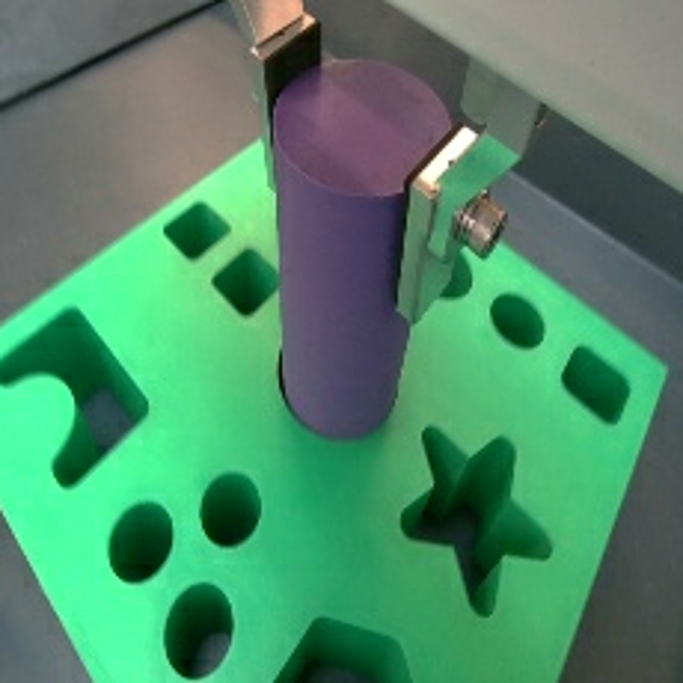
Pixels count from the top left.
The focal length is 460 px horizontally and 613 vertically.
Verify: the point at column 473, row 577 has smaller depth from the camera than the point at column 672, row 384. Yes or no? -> Yes
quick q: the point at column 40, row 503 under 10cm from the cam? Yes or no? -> No
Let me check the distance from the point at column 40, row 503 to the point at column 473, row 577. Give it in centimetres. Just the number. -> 17.9
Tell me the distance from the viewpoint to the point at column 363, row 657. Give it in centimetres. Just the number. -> 17.3
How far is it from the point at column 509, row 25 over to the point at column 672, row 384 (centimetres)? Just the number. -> 27.5
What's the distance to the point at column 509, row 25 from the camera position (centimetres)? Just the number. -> 7.2
